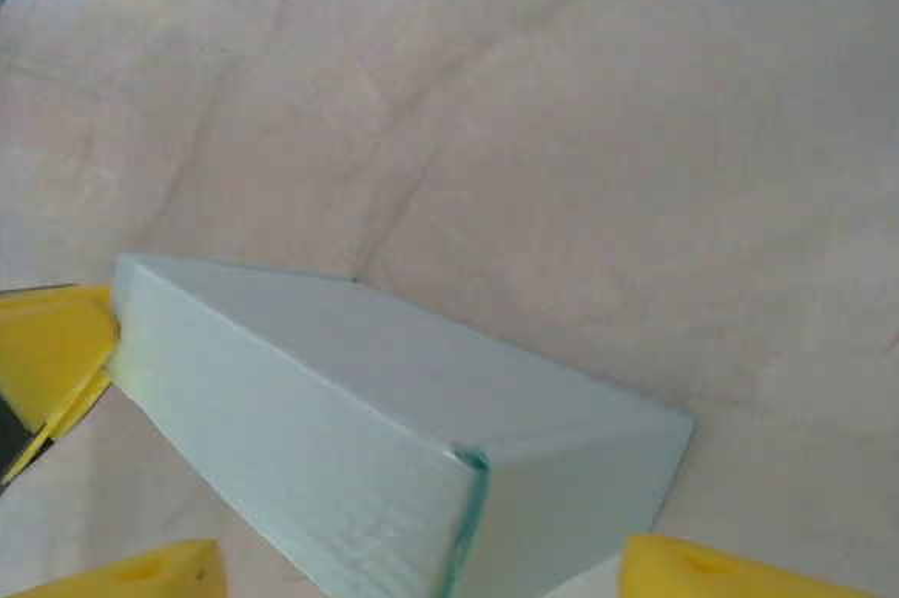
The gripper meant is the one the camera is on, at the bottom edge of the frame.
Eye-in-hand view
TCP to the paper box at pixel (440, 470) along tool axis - 0.013 m
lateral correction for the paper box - 0.003 m right
